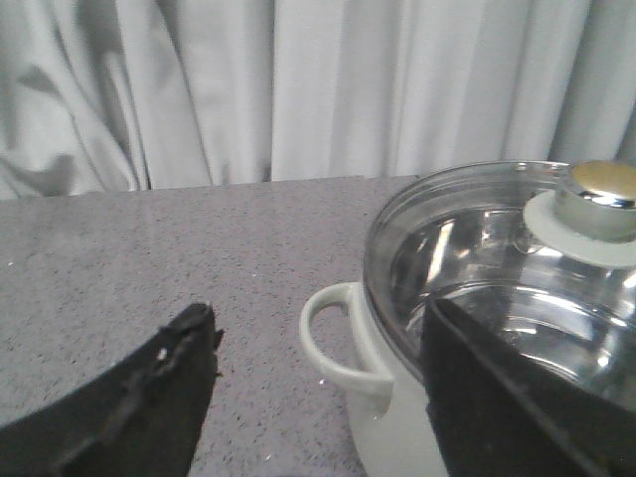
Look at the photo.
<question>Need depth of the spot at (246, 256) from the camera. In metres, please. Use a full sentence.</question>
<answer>The depth of the spot at (246, 256) is 0.527 metres.</answer>
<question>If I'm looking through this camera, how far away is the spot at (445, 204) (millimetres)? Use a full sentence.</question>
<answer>The distance between the lens and the spot at (445, 204) is 356 millimetres.</answer>
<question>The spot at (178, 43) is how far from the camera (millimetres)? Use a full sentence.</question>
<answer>In camera coordinates, the spot at (178, 43) has a depth of 583 millimetres.</answer>
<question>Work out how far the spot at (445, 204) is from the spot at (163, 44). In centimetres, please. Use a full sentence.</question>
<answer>Going straight from the spot at (445, 204) to the spot at (163, 44) covers 38.1 centimetres.</answer>
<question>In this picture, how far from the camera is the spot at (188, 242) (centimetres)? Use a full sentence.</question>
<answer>Measured from the camera, the spot at (188, 242) is 54.9 centimetres away.</answer>
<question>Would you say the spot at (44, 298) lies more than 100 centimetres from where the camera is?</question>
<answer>nope</answer>
